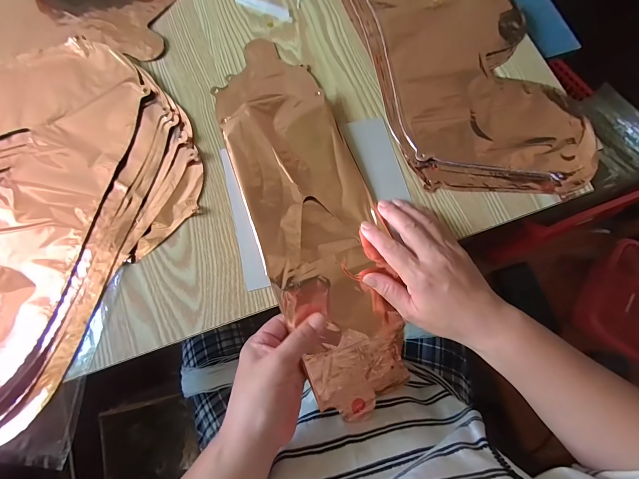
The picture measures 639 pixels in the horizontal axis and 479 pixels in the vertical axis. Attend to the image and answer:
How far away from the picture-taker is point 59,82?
360 millimetres

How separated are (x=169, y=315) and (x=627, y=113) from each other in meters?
0.928

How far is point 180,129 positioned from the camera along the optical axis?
0.350 meters

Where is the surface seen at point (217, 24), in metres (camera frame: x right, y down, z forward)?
(-0.133, -0.282, 0.397)

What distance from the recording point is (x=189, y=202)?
327 millimetres

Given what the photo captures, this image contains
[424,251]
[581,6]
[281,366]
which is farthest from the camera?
[581,6]

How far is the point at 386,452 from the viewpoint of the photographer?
0.285 m

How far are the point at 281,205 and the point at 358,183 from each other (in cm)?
8.8

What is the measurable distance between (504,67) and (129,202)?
480 millimetres

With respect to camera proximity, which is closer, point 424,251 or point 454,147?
point 424,251

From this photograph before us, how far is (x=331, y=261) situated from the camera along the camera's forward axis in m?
0.306

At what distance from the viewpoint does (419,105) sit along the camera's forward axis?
1.190 ft

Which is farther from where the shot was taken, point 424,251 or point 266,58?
point 266,58

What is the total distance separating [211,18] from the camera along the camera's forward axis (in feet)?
1.310

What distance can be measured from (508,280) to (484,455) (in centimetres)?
46.1

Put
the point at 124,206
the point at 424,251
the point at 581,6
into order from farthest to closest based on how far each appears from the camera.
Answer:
the point at 581,6
the point at 124,206
the point at 424,251

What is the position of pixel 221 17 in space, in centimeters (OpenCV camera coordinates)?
(-12.9, -29.2, 40.0)

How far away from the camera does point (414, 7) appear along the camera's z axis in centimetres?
40.3

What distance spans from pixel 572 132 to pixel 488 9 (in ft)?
0.672

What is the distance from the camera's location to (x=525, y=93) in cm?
37.8

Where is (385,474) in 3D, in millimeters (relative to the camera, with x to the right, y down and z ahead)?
(57, 204, 263)

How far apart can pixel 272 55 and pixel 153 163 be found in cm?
19.9
